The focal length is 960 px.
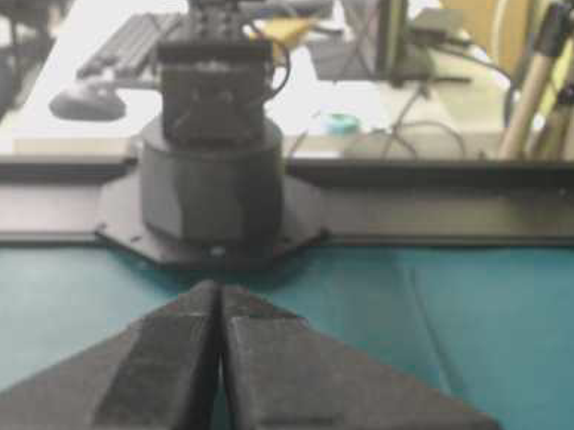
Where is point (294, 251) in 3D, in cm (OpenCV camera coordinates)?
(0.5, 2.4, 63.9)

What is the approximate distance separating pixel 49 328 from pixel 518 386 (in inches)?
10.86

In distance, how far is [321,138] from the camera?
1.079m

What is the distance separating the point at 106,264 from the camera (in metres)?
0.649

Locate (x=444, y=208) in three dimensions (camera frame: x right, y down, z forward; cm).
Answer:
(11.9, -0.5, 74.7)

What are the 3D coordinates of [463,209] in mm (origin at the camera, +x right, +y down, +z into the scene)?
(134, -4, 746)

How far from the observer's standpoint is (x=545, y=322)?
0.598 m

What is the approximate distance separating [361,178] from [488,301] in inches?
7.80

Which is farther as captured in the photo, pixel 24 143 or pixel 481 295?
pixel 24 143

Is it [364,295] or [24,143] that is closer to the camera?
[364,295]

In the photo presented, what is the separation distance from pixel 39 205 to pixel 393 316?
30.3cm

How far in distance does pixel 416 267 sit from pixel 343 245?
52 mm

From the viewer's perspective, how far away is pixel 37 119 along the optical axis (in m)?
1.060

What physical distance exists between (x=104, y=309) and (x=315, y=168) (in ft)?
0.794

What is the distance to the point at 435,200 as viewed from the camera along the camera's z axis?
0.756 meters

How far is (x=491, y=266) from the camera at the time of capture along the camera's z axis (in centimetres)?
66.0

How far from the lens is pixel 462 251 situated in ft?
2.213

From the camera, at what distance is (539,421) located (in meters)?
0.508

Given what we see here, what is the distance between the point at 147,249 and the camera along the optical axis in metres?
0.630

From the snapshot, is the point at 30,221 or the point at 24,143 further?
the point at 24,143

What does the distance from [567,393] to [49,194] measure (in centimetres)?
42.1
